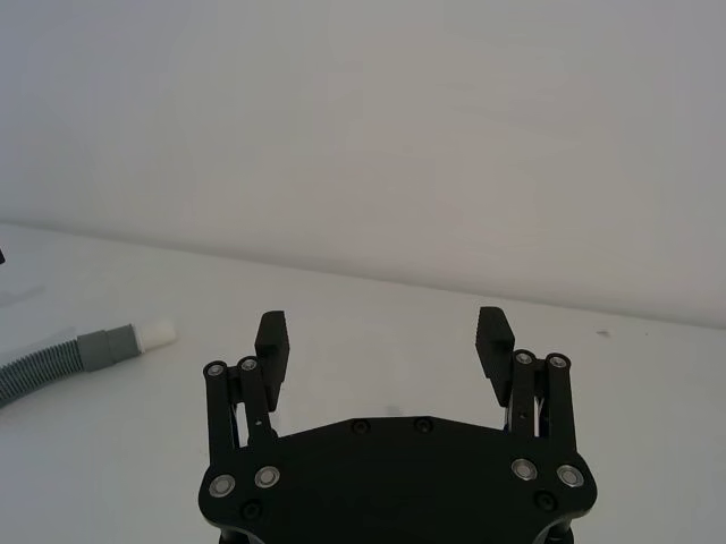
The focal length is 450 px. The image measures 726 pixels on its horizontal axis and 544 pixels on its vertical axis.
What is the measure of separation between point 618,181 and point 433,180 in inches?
5.85

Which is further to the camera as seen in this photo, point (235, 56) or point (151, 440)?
point (235, 56)

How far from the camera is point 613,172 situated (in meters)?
0.35

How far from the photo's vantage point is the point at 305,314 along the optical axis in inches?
16.36

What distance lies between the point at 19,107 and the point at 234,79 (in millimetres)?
286

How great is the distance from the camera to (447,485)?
0.333 ft

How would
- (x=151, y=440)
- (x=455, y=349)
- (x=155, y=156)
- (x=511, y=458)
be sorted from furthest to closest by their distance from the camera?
(x=155, y=156)
(x=455, y=349)
(x=151, y=440)
(x=511, y=458)

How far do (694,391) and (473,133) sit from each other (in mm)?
253

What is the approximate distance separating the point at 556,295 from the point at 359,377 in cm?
21.2

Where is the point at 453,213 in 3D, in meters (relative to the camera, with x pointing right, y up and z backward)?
(0.079, 0.053, -0.403)

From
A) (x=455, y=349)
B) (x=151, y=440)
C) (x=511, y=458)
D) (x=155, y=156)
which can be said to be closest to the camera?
(x=511, y=458)

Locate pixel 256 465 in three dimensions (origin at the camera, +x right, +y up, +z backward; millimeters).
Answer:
(-27, -48, -109)

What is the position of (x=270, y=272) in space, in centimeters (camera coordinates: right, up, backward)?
(-10.0, -0.1, -47.0)

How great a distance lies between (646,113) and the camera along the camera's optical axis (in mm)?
330

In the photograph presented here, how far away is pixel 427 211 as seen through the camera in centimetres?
40.9

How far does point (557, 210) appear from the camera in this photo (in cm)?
38.1

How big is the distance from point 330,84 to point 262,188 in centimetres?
13.2

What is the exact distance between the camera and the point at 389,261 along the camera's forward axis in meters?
0.45

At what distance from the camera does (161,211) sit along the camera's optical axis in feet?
1.70

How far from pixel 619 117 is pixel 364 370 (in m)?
0.28

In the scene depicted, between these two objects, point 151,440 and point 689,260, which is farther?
point 689,260

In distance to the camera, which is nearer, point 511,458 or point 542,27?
point 511,458

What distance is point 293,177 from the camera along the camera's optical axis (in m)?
0.43
